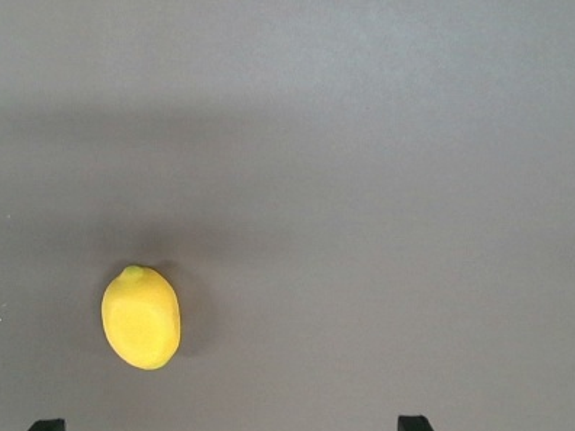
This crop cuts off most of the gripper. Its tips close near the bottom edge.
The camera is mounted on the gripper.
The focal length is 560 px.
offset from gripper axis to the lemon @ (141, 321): Left: 3.5 inches; down: 2.1 inches.
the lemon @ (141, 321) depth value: 17.7 inches.
